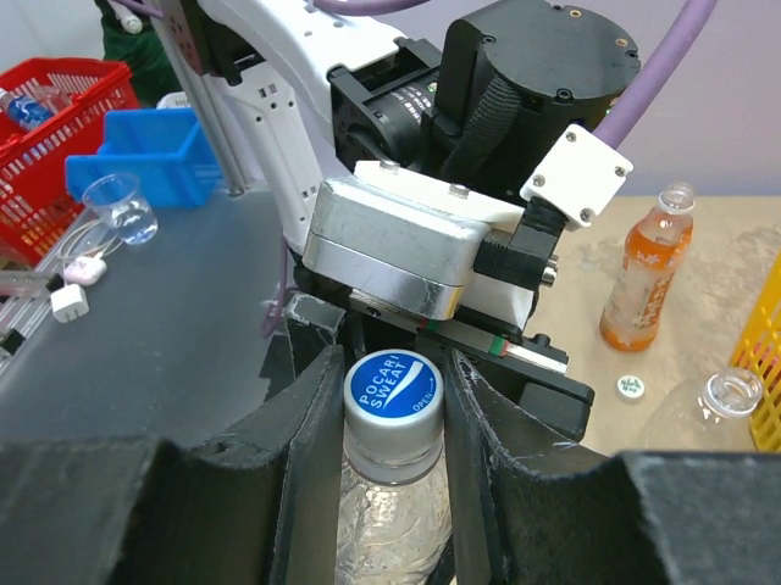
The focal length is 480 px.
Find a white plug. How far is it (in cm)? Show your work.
Location: (68, 301)
Edge pixels: (62, 289), (76, 319)
Size in pixels = sqrt((76 - 62)^2 + (319 - 289)^2) = 33 px
True size: about 5.0 cm
Depth = focal length * true size / size in pixels = 480 * 5.0 / 33 = 72.7 cm
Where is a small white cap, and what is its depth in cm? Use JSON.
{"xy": [630, 386], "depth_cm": 53.8}
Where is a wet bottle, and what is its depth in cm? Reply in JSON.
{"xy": [657, 243], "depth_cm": 45.1}
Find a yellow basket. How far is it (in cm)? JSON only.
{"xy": [758, 350], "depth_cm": 47.1}
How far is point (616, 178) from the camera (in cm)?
10.7
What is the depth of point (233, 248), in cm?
77.3
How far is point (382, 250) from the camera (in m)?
0.111
